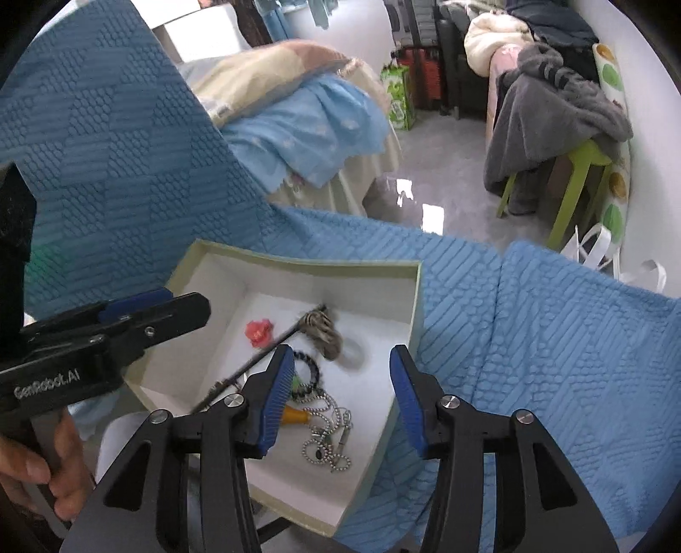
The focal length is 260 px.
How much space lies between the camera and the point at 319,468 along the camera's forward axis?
204mm

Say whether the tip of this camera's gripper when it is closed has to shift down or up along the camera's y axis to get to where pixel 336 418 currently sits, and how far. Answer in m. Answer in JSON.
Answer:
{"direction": "down", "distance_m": 0.094}

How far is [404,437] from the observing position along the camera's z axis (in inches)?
7.94

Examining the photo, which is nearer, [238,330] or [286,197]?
[238,330]

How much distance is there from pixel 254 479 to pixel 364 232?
33.0 cm

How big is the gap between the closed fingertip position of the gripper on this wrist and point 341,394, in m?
0.134

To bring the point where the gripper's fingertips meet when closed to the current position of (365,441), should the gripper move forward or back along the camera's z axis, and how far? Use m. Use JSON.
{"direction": "forward", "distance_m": 0.081}

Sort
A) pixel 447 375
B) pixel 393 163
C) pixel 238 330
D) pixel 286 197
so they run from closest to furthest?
pixel 447 375 < pixel 238 330 < pixel 286 197 < pixel 393 163

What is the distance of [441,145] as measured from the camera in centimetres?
107.5

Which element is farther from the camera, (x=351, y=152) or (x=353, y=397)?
(x=351, y=152)

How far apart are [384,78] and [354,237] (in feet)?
3.792

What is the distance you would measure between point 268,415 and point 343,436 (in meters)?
0.173

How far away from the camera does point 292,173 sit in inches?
18.40

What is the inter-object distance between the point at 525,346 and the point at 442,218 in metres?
0.728

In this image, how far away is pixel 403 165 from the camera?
105.1cm

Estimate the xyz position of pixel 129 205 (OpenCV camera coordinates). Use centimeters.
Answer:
(-24.5, -9.2, 22.4)

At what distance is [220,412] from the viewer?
6.9 centimetres

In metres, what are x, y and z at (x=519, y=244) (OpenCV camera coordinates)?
(0.227, -0.049, 0.267)

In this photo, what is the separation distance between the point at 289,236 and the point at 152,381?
0.274 metres

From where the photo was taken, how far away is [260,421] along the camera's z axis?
0.234ft

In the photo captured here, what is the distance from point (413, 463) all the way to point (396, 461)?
0.053ft

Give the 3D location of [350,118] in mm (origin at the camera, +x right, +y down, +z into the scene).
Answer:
(29, -381, 514)

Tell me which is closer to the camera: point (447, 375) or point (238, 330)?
point (447, 375)

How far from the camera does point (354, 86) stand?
0.486m

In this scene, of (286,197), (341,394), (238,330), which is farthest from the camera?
(286,197)

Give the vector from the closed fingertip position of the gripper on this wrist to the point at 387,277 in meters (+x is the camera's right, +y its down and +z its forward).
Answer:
(0.034, -0.041, 0.056)

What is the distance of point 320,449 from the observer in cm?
21.5
